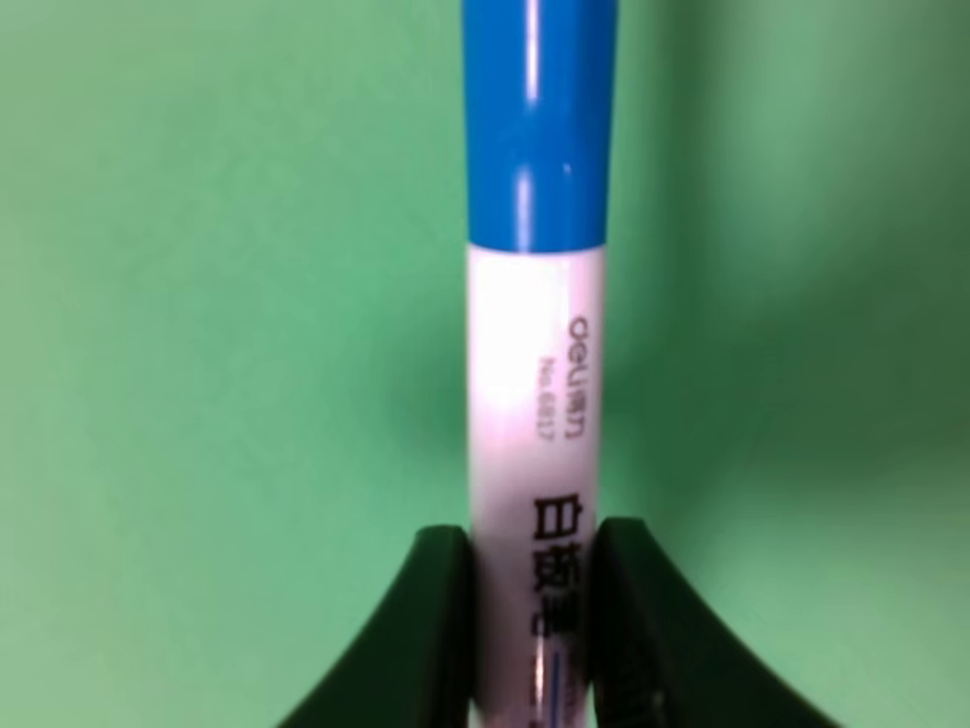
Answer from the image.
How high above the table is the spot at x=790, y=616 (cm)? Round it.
0

